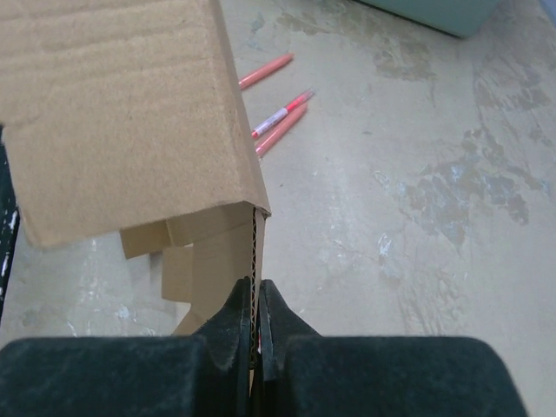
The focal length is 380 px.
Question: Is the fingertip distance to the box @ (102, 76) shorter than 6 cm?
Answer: Nope.

